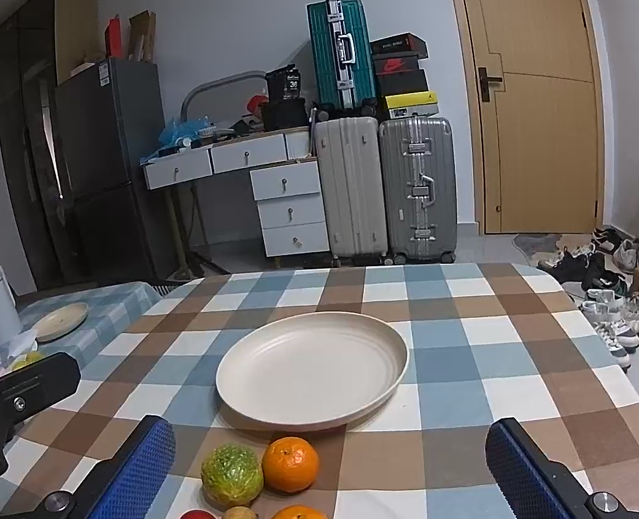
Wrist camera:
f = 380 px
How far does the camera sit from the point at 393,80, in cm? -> 178.5 centimeters.
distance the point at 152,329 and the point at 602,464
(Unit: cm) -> 61.2 centimeters.
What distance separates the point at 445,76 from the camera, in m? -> 2.056 meters.
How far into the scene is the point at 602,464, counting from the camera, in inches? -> 8.0 inches.
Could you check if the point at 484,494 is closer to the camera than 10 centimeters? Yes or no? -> No.
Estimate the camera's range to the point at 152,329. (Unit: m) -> 0.557 meters.
